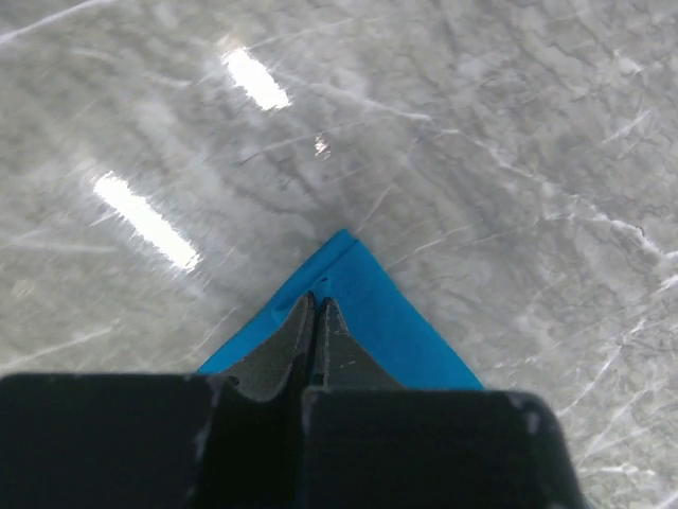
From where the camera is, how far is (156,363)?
20.6cm

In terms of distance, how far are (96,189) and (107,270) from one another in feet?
0.12

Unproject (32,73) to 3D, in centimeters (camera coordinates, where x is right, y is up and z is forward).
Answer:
(-12.3, 7.4, 16.5)

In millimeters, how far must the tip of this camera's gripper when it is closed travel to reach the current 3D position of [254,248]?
61

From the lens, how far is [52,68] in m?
0.17

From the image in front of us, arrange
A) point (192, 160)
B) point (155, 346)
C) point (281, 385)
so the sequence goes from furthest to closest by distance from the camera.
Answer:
point (155, 346)
point (192, 160)
point (281, 385)

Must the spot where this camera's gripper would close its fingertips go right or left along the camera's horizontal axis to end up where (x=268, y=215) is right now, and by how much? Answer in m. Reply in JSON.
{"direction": "left", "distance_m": 0.026}

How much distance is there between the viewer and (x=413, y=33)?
0.585 feet

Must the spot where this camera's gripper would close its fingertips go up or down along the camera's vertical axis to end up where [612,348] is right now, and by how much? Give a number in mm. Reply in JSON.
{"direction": "down", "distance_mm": 35}

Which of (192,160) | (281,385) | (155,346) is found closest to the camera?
(281,385)

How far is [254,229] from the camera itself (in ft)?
0.63

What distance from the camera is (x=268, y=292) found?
20.3 centimetres

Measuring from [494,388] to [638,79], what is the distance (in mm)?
173

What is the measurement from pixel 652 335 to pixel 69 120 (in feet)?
1.05

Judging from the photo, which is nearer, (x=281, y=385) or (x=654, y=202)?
(x=281, y=385)

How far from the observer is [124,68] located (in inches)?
6.62

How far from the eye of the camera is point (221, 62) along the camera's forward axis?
17.2 centimetres

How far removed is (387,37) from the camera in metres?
0.18

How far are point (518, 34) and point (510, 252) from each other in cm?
10.2

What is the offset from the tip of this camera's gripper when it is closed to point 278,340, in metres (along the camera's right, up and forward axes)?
(-0.009, -0.003, -0.048)

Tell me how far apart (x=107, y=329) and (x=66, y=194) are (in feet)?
0.21

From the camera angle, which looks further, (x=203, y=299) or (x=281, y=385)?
(x=203, y=299)

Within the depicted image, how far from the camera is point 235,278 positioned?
0.20m

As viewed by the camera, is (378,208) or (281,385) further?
(378,208)

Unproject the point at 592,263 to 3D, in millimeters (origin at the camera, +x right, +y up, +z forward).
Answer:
(137, -3, 221)

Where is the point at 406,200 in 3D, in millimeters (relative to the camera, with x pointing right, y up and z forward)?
(33, 27, 199)

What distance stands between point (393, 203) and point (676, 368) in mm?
208
